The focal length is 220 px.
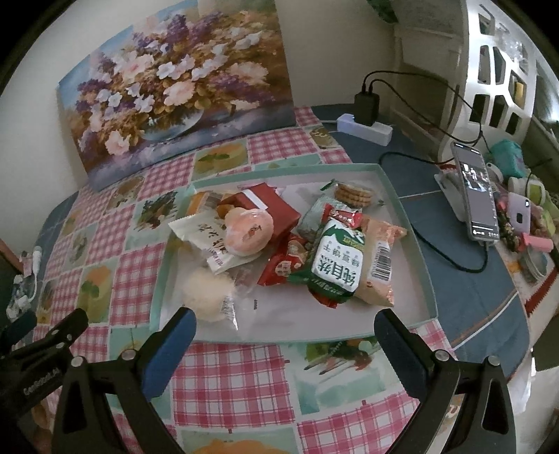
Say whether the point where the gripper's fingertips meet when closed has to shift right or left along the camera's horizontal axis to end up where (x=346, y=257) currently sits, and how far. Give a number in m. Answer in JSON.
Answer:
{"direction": "right", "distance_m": 0.049}

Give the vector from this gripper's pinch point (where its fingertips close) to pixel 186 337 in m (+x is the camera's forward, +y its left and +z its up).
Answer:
(-0.040, 0.047, -0.007)

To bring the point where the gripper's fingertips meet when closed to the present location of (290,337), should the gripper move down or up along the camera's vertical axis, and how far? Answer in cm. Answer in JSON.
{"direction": "down", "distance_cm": 5.2}

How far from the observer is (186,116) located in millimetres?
379

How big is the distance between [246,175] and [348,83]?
443 millimetres

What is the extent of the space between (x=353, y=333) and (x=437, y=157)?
1.275 ft

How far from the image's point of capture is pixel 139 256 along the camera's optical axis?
0.911ft

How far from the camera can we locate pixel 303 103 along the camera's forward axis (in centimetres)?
49.0

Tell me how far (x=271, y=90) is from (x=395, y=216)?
0.36 metres

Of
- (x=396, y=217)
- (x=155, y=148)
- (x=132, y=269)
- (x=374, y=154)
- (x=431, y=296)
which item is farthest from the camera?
(x=155, y=148)

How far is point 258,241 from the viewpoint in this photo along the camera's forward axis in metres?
0.20

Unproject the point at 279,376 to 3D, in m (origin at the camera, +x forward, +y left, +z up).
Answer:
(0.172, 0.003, -0.120)

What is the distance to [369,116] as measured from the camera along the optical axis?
0.34 meters

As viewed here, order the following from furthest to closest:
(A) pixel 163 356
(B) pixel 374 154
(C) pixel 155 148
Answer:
(C) pixel 155 148 > (B) pixel 374 154 > (A) pixel 163 356

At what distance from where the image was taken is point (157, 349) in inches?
2.63

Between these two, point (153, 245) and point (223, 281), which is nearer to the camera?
point (223, 281)

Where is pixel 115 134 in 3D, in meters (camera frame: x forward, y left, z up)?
(0.355, 0.415, 0.276)

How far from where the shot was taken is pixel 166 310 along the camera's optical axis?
0.703ft

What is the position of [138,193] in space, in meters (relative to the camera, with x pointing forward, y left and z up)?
(0.372, 0.308, 0.111)

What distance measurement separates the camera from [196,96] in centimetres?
35.3

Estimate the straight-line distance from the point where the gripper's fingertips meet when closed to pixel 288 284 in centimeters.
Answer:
9.7

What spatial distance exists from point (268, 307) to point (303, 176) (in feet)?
0.64

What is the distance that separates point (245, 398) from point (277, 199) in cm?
20.4

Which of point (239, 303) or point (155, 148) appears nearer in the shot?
point (239, 303)

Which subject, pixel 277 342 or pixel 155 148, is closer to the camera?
pixel 277 342

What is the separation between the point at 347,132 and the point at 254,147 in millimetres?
198

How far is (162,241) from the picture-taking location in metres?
0.29
